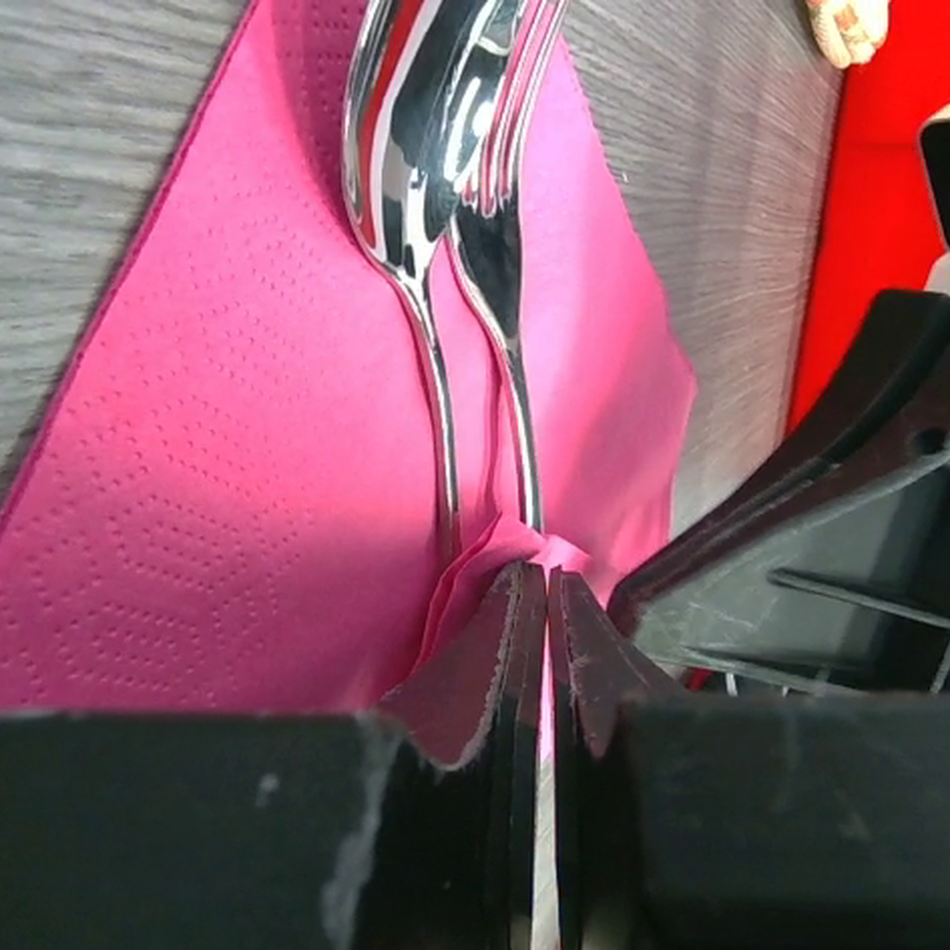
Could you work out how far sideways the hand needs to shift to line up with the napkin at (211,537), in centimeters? left 3.9
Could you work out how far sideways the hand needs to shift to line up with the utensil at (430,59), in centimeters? left 1.3
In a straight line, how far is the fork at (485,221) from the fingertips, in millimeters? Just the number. 65
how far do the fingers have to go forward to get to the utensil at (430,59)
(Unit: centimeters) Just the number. 2.4
